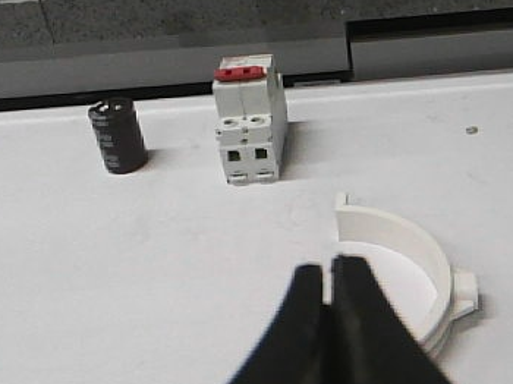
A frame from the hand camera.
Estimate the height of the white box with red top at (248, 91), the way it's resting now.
7.0 cm
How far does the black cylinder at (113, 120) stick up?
4.6 cm
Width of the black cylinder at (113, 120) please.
2.9 cm
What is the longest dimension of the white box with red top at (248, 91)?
8.2 cm
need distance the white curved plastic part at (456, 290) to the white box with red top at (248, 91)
18.7 cm
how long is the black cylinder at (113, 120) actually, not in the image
5.0 cm
